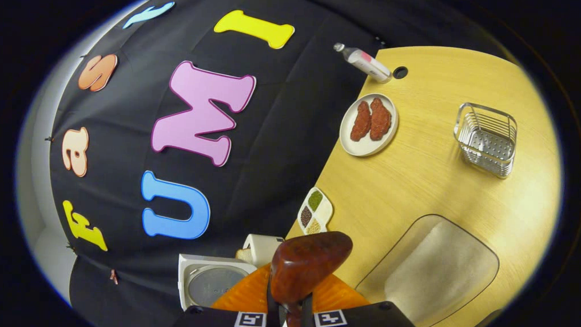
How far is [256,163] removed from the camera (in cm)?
64.2

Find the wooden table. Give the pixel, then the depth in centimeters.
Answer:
(435, 190), 25.6 centimeters

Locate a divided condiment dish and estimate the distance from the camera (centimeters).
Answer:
(314,211), 56.9 centimeters

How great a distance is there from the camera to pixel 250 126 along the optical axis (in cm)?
59.9

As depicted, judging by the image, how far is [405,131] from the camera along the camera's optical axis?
1.175 feet

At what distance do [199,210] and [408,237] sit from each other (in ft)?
2.21

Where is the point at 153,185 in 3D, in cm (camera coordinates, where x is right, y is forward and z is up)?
(-50.2, 53.6, -7.6)

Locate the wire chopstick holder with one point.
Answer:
(487, 139)

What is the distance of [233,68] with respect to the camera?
52.4 cm

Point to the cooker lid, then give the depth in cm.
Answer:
(211,278), 34.0 cm

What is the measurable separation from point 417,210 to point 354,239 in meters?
0.18

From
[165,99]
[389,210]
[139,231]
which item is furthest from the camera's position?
[139,231]

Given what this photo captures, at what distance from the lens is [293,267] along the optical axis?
69 millimetres

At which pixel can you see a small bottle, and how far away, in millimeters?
[363, 63], 389 millimeters

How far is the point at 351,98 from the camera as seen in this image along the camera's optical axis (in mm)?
670

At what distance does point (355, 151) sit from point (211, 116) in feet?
1.51

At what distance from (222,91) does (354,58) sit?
1.357 feet

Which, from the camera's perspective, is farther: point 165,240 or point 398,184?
point 165,240

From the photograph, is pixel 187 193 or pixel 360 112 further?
pixel 187 193

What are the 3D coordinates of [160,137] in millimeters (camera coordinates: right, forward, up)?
(-439, 509, 114)

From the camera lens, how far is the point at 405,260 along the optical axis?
245 millimetres

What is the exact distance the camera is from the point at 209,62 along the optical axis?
0.49m

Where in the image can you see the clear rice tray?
(438,268)
